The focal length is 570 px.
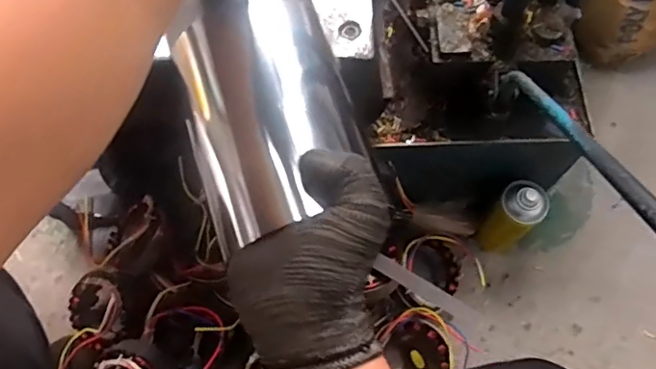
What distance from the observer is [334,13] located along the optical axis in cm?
52.9

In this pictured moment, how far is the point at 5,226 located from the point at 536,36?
1.852 feet

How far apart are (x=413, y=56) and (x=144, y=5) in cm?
46.3

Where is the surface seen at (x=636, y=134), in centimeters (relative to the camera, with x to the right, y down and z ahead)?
(52.8, -8.6, 96.2)

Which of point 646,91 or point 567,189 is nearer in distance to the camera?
point 567,189

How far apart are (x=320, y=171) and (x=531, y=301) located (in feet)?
2.163

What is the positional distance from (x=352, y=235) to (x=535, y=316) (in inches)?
26.12

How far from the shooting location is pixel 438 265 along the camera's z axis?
33.79 inches

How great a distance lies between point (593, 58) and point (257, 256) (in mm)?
867

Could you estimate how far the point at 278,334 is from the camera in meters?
0.312

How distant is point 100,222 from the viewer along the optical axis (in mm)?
870

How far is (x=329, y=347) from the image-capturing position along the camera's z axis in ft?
0.998

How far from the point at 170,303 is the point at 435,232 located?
0.392 metres

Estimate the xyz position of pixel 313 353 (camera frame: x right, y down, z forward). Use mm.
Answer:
(-8, 90, 305)

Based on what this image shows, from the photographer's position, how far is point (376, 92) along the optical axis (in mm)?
609

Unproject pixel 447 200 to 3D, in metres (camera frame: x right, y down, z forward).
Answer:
(0.181, 0.025, 0.859)

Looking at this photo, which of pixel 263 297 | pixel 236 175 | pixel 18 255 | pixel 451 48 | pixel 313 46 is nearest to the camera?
pixel 263 297

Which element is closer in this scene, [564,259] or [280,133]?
[280,133]

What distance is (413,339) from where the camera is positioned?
0.831m

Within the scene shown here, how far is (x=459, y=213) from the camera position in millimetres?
881

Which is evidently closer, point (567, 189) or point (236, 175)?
point (236, 175)

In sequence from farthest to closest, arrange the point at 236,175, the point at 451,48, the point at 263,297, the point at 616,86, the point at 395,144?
the point at 616,86 > the point at 395,144 > the point at 451,48 > the point at 236,175 > the point at 263,297

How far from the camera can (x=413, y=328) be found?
0.823m
